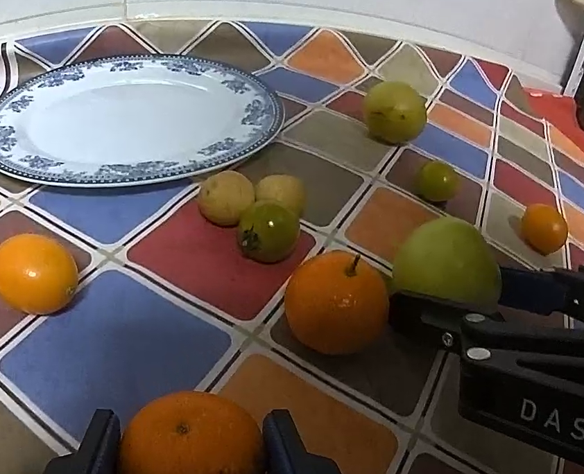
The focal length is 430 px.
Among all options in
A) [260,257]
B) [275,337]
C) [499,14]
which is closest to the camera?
[275,337]

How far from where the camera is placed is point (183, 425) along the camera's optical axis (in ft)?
0.31

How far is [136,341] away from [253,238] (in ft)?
0.21

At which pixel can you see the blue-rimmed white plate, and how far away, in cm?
(130, 119), 28.1 cm

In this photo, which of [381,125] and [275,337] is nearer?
[275,337]

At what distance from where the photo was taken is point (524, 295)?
176 millimetres

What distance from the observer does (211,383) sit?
146 millimetres

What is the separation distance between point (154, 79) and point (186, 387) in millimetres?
284

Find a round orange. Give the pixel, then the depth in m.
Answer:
[191, 460], 0.087 m

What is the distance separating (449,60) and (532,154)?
0.555ft

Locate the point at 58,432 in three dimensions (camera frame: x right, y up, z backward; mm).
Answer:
(-78, -65, -117)

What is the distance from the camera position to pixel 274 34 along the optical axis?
409 millimetres

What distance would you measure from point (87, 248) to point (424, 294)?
15.1cm

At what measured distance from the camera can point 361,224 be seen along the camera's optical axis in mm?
236

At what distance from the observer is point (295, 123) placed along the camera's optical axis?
0.32m

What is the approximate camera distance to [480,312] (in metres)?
0.14

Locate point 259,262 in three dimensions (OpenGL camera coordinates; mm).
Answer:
(-15, -12, -198)

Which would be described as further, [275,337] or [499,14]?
[499,14]

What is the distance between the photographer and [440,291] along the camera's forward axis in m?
0.16
